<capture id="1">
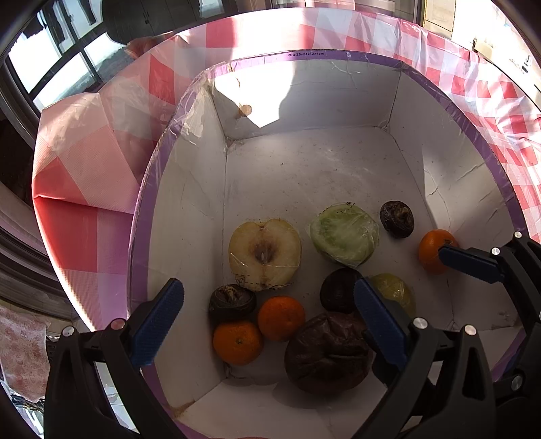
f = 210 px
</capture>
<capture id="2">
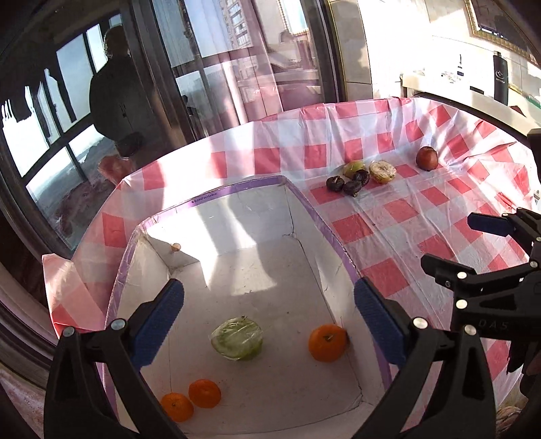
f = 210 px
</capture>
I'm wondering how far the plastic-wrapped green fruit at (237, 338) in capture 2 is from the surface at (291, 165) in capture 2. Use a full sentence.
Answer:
The segment joining the surface at (291, 165) in capture 2 and the plastic-wrapped green fruit at (237, 338) in capture 2 has a length of 35.0 centimeters.
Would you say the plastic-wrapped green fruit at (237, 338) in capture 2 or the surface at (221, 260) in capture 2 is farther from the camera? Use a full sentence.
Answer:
Ranking the plastic-wrapped green fruit at (237, 338) in capture 2 and the surface at (221, 260) in capture 2 by depth, the farther comes out as the surface at (221, 260) in capture 2.
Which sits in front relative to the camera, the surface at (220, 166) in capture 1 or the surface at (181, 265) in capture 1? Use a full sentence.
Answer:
Comparing the surface at (220, 166) in capture 1 and the surface at (181, 265) in capture 1, the smaller distance from the camera belongs to the surface at (181, 265) in capture 1.
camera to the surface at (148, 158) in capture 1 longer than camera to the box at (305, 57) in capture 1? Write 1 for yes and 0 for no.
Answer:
0
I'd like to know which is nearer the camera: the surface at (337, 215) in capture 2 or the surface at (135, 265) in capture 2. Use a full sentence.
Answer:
Of the two, the surface at (337, 215) in capture 2 and the surface at (135, 265) in capture 2, the one nearest the camera is the surface at (135, 265) in capture 2.
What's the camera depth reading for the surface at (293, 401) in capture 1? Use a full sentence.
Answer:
The depth of the surface at (293, 401) in capture 1 is 11.4 centimeters.
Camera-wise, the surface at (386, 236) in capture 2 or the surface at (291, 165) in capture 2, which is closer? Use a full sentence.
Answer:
Out of the surface at (386, 236) in capture 2 and the surface at (291, 165) in capture 2, closest to the camera is the surface at (386, 236) in capture 2.
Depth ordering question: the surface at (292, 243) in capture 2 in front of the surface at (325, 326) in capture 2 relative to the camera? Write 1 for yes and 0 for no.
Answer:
0
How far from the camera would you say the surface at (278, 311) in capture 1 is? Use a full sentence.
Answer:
The distance between the lens and the surface at (278, 311) in capture 1 is 14.8 centimeters.
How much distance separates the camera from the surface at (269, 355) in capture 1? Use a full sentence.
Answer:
From where the picture was taken, the surface at (269, 355) in capture 1 is about 16.0 centimeters away.
